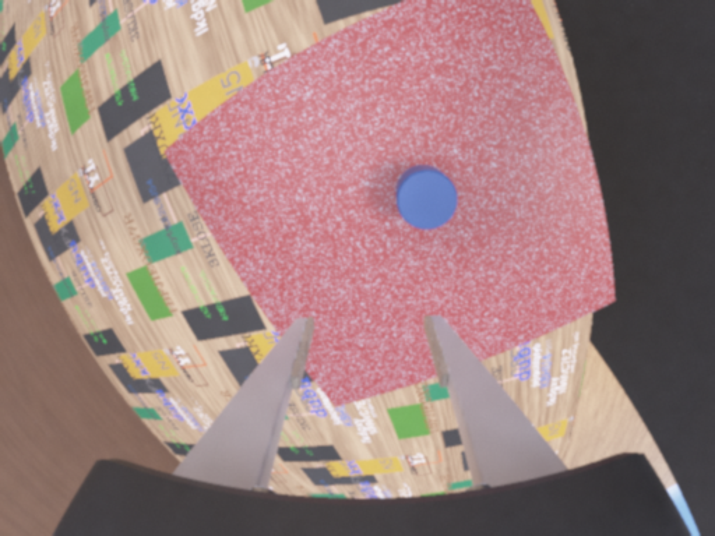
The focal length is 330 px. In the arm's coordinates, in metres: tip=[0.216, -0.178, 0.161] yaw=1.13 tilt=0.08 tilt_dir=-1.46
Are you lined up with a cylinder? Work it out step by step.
Cylinder: at (425, 197)
Going straight down, the gripper lands at: (381, 204)
Gap right in the image ≈ 0.035 m
Gap up in the image ≈ 0.015 m
Image right, in the arm's axes = (cos(yaw), sin(yaw)) = (cos(1.13), sin(1.13)) = (0.427, 0.904)
Image up, in the arm's axes = (-sin(yaw), cos(yaw)) = (-0.904, 0.427)
Move = gap right × image right + gap up × image up = 0.035 × (0.427, 0.904) + 0.015 × (-0.904, 0.427) = (0.001, 0.038) m
New position = tip + move = (0.216, -0.178) + (0.001, 0.038) = (0.217, -0.140) m
Length of the move = √(0.001² + 0.038²) = 0.038 m
Lined up (within 0.02 m)? 0.038 ≥ 0.02, so no
